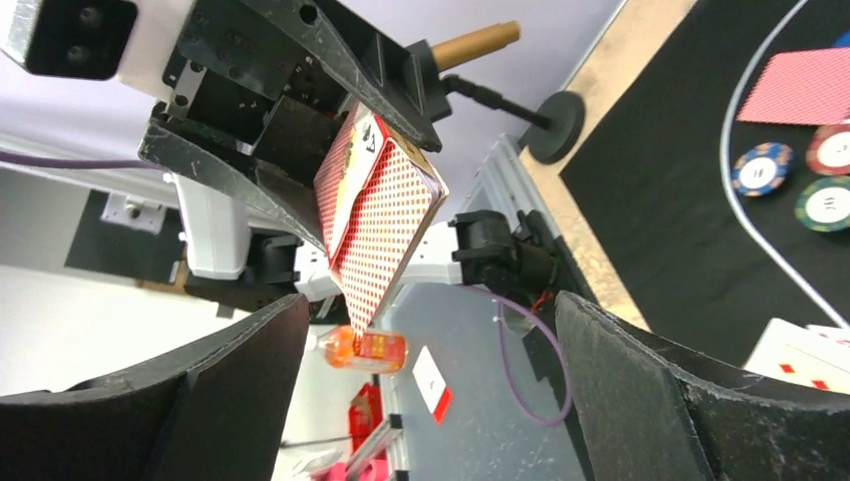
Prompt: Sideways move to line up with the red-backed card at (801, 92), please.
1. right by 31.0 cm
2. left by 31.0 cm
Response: 1

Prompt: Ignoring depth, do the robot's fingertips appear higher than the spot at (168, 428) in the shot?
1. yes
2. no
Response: 1

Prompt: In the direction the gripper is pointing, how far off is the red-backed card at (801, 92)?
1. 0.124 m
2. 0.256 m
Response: 2

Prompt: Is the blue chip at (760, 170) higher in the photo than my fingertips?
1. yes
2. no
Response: 1

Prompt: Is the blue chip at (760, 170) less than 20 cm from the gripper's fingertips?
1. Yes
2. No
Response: 2

